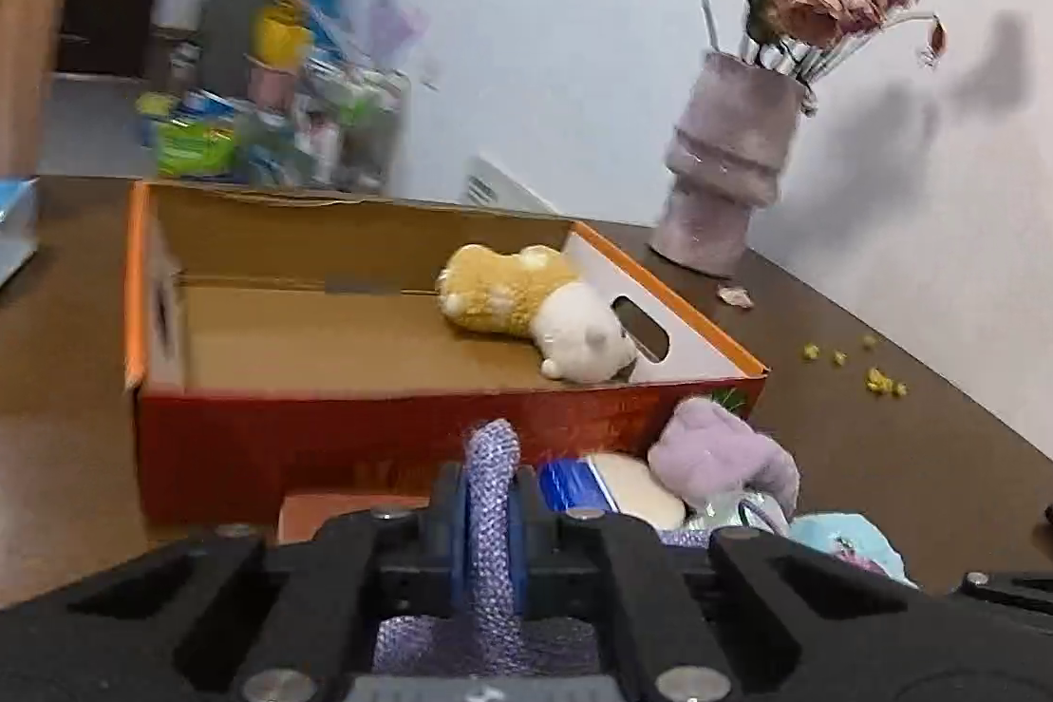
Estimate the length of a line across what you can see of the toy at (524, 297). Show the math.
Actual span ≈ 13.7 cm
Edges: (452, 256), (632, 360)
Span in the image = √((632 - 452)² + (360 - 256)²) = 208 px
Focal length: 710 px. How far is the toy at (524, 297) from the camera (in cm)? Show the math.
Distance = focal length × actual span / span in the image = 710 × 13.7 / 208 = 46.8 cm
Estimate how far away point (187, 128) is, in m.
2.579
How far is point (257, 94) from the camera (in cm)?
265.9
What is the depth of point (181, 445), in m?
0.244
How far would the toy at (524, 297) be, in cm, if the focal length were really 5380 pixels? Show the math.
Distance = focal length × actual span / span in the image = 5380 × 13.7 / 208 = 354.4 cm
